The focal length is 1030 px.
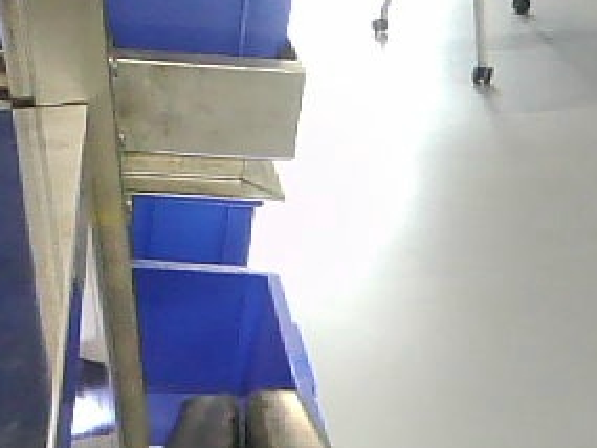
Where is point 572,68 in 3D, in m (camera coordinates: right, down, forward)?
(0.763, -0.435, 2.943)

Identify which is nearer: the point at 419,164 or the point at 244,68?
the point at 244,68

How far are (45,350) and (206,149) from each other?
34.6cm

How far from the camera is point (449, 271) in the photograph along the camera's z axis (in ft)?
6.534

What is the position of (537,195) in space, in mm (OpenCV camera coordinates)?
(513, -60, 2268)

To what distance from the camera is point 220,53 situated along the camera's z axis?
0.751 meters

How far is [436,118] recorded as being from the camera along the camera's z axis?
2.652 meters

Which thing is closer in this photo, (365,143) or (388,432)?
(388,432)

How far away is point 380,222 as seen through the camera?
2.166m

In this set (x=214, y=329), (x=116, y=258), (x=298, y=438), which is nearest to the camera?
(x=298, y=438)

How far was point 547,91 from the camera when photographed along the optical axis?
2.804m

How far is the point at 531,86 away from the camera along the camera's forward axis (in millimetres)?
2821

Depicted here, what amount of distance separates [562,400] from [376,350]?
1.011ft

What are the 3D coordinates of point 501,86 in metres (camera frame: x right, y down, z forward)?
(0.546, -0.369, 2.825)

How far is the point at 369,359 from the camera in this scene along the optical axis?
1.743 m

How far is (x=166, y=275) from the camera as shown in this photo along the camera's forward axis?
122.5 centimetres

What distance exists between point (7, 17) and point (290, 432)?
1.827ft

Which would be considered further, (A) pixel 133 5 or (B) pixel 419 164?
(B) pixel 419 164

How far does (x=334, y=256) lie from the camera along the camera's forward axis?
204.7cm

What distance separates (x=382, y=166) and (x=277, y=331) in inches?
50.32

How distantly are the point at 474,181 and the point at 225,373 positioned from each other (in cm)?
117.3

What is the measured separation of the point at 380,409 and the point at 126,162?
978 mm

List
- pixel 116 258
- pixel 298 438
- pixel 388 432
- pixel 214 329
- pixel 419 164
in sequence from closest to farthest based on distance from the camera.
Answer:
pixel 298 438
pixel 116 258
pixel 214 329
pixel 388 432
pixel 419 164
